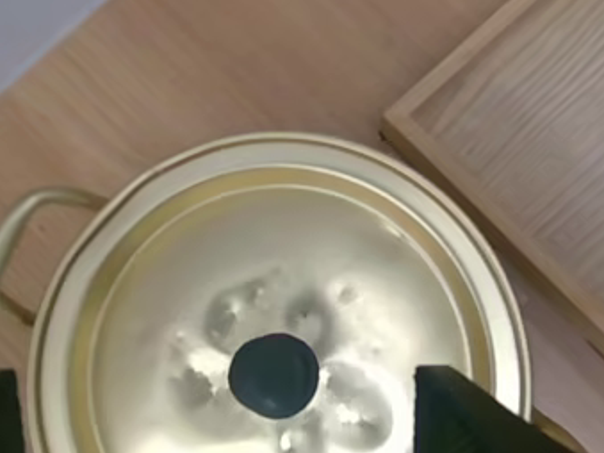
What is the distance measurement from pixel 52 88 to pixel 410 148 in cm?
18.1

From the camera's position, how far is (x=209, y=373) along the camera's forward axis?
238 millimetres

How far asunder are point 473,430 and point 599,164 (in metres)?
0.253

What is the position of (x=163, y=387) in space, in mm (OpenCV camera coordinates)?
(-48, 56, 241)

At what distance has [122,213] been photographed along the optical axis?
25.1 cm

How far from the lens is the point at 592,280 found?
300 millimetres

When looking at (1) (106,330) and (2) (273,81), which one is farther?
(2) (273,81)

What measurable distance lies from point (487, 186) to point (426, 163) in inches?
1.22

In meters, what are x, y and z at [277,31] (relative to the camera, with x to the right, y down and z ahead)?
(-0.013, -0.097, 0.343)

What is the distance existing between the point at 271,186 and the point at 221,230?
2.4cm

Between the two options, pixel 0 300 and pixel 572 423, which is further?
pixel 572 423

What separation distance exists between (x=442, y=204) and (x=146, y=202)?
0.106 m

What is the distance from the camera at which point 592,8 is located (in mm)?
324

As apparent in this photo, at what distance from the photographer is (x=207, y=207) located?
0.834ft

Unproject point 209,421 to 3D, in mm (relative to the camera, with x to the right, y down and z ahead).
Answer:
(-31, 66, 235)

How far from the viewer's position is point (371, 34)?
0.339 meters

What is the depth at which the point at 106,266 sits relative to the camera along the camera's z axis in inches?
9.79

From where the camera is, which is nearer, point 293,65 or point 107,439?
point 107,439

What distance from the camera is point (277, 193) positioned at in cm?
25.5

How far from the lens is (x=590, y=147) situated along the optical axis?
311 mm

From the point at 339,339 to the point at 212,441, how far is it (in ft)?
0.179
